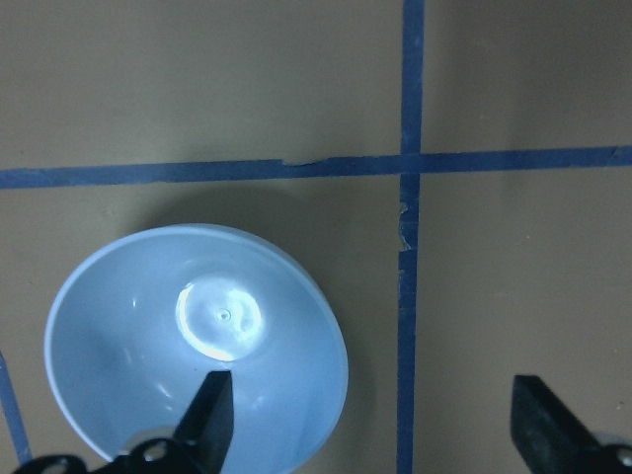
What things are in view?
A pale blue bowl, a greyish-brown surface marked with dark blue lines, and two black gripper fingers at the bottom edge.
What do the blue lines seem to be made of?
Strips of adhesive tape
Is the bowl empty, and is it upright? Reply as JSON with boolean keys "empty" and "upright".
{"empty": true, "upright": true}
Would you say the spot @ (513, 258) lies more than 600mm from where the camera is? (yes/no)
no
